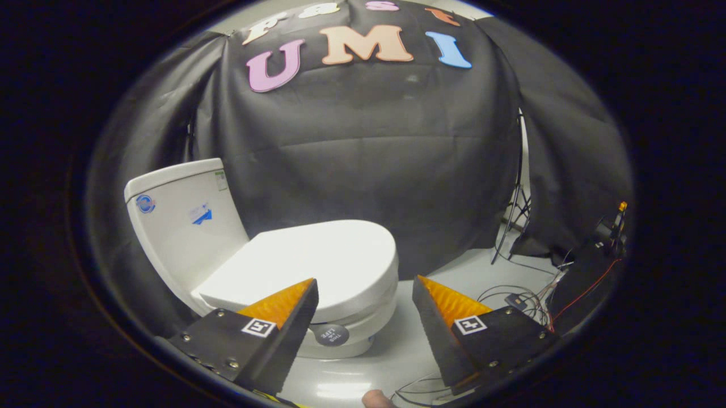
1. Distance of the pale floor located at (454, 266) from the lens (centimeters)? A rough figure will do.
83 cm.
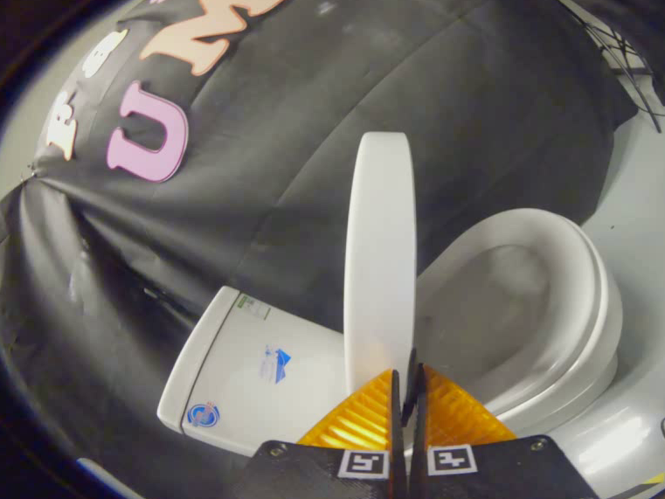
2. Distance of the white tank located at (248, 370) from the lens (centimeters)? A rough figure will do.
40 cm.
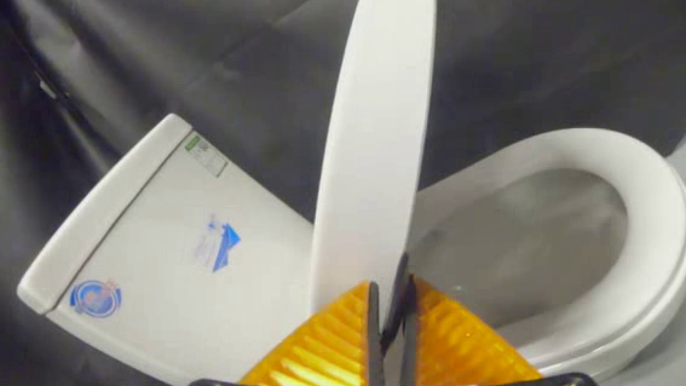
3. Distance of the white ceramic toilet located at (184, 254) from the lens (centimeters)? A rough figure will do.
40 cm.
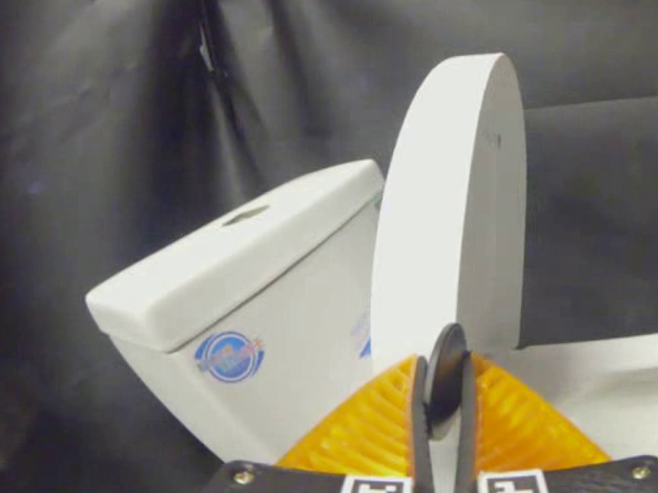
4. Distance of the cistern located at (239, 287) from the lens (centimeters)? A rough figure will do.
29 cm.
